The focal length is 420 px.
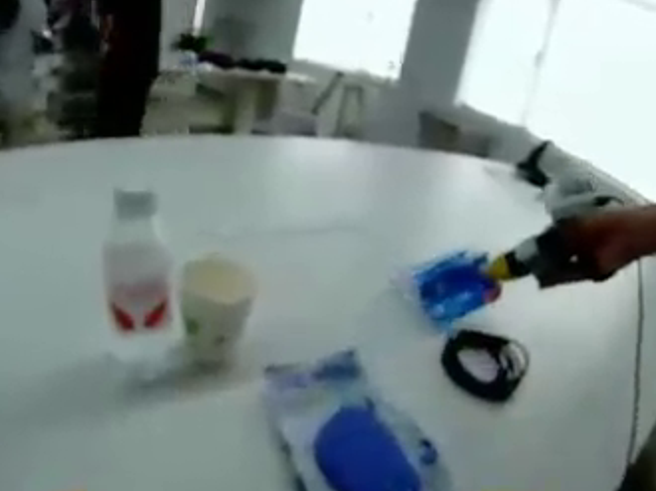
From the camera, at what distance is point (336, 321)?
0.485m

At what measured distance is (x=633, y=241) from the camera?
38.9 centimetres

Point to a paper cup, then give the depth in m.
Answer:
(213,311), 0.340 m

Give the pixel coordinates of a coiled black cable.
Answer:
(486, 362)

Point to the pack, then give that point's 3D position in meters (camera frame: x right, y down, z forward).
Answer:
[456, 285], at (0.171, 0.049, 0.545)

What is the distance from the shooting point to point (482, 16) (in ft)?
8.737

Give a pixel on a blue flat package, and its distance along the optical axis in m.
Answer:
[362, 462], 0.305 m

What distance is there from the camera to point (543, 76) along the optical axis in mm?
2392

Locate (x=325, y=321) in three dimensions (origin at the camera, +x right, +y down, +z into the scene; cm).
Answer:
(-0.3, 8.6, 48.0)

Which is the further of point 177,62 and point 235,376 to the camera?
point 177,62

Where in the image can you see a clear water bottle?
(136, 275)

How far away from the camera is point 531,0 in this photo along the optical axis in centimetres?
230.9

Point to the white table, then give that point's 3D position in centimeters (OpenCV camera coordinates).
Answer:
[295,199], at (-6.0, -8.7, 79.3)

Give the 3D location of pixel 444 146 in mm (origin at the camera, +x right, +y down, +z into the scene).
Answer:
(674, -590, 2356)

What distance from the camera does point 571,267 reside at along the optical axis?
1.519ft

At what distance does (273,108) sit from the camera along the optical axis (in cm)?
356.3

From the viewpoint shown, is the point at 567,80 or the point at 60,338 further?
the point at 567,80

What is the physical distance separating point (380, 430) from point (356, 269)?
29.3 centimetres

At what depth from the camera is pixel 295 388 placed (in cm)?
35.2

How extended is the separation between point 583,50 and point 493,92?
77.3cm

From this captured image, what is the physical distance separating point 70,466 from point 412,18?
12.298ft

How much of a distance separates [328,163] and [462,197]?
367mm

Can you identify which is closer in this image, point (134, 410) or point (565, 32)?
point (134, 410)
